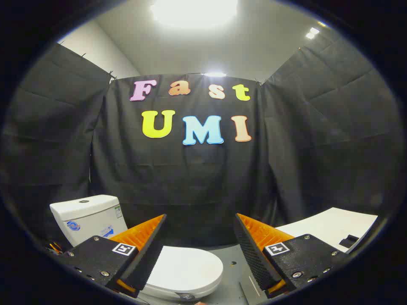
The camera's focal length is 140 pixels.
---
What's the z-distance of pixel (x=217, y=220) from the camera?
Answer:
About 1078 millimeters
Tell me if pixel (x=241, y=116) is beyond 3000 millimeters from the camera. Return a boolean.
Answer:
False
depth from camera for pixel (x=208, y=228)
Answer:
About 1065 millimeters
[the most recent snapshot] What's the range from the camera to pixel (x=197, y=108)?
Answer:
About 1203 millimeters
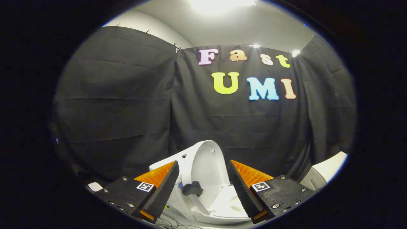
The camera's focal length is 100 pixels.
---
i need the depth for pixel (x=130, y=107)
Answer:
About 657 millimeters
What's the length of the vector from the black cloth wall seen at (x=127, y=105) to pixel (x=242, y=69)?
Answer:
About 1229 millimeters
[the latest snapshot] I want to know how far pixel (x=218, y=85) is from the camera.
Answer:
About 1073 millimeters
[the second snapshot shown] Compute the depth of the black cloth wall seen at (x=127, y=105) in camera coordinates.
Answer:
About 625 millimeters
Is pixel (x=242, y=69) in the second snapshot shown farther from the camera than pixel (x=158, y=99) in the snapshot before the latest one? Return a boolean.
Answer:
False
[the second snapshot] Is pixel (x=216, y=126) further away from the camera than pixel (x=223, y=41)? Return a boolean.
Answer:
False
